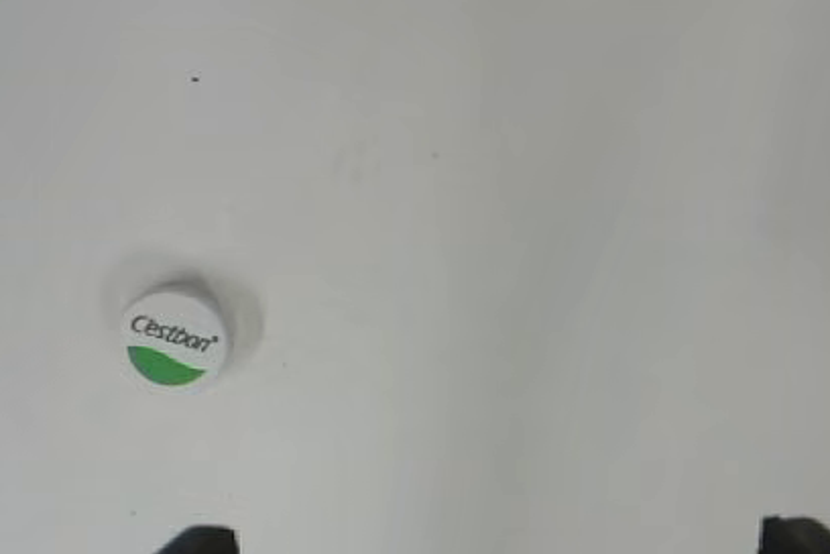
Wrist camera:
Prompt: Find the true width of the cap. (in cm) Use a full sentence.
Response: From the image, the width of the cap is estimated at 2.9 centimetres.

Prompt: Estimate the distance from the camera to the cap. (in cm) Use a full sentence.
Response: Relative to the camera, the cap sits at a depth of 28.9 centimetres.

